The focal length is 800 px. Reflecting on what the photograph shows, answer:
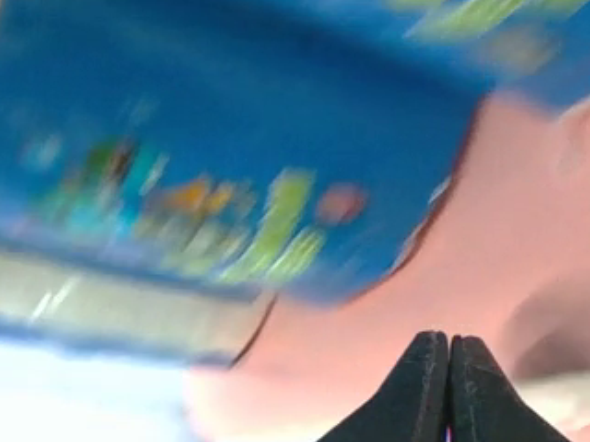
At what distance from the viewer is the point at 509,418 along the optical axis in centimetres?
9.5

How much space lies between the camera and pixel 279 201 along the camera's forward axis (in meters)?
0.181

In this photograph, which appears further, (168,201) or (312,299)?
(312,299)

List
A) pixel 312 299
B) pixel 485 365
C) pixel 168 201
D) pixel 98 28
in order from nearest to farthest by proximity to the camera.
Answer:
pixel 485 365 → pixel 98 28 → pixel 168 201 → pixel 312 299

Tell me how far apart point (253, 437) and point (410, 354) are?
0.515 feet

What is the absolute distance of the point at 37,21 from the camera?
0.156m

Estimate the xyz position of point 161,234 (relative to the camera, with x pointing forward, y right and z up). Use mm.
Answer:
(189, -29, -3)

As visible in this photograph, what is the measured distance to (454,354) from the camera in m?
0.127

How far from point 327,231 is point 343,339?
0.048 metres

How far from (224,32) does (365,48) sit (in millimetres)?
29

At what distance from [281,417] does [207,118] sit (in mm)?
117

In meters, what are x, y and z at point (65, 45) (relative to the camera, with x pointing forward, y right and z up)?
(0.158, -0.040, 0.032)

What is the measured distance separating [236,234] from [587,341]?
0.087m

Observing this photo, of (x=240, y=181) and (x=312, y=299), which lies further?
(x=312, y=299)

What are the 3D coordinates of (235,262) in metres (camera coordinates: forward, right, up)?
(0.198, -0.013, -0.010)

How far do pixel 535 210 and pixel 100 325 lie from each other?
17.2cm

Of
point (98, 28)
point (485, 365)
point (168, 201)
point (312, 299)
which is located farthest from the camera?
point (312, 299)

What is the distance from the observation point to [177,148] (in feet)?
0.559

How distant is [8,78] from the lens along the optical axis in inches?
6.28

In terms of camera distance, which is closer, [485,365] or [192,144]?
[485,365]

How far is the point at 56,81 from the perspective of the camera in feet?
0.528

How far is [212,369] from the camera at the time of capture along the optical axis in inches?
12.65

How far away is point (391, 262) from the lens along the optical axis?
0.647ft
